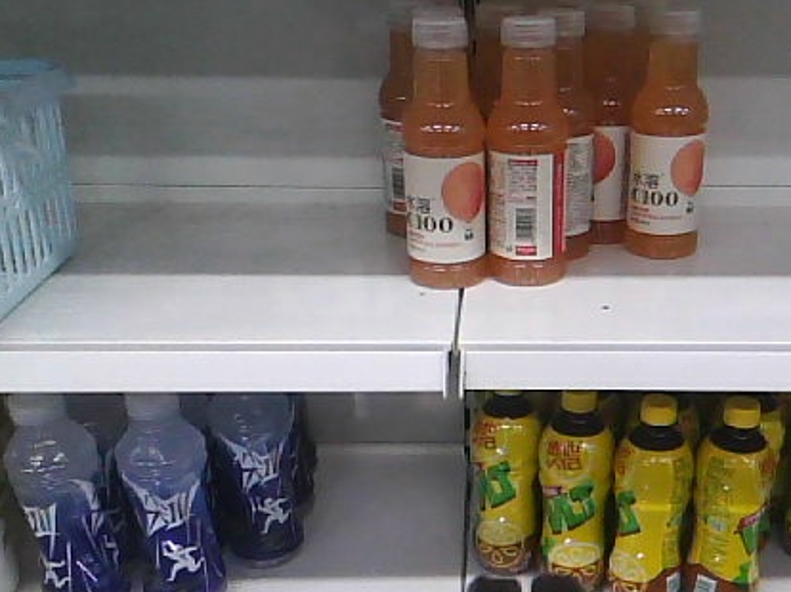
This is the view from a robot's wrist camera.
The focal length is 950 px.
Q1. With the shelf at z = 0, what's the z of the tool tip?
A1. 20.4cm.

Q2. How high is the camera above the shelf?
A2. 29.0cm.

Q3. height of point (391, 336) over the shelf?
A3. 0.0cm.

